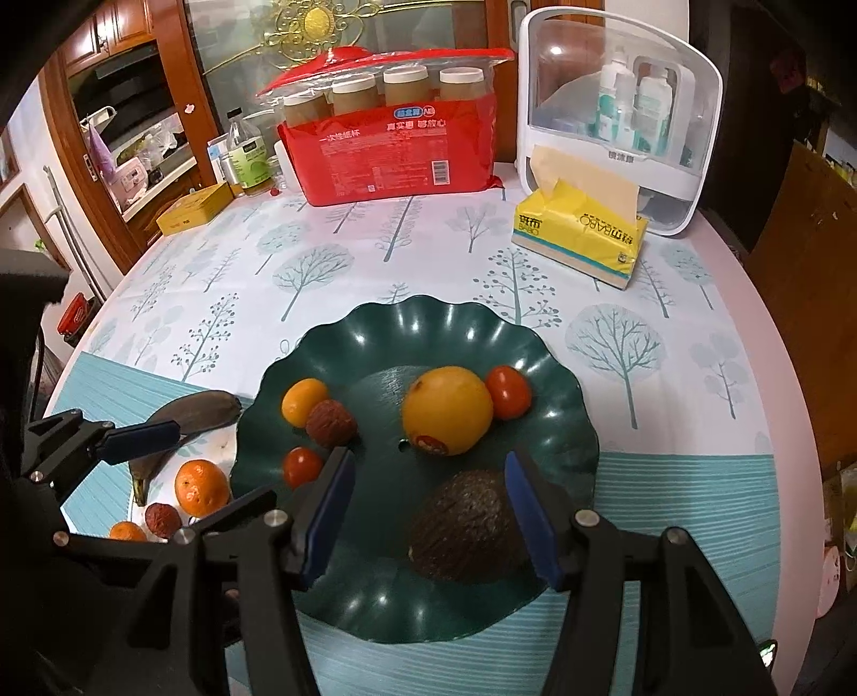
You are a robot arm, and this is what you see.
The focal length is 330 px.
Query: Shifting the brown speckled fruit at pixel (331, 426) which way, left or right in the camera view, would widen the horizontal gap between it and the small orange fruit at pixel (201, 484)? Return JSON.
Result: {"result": "right"}
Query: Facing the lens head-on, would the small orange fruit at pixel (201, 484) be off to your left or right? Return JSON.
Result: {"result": "right"}
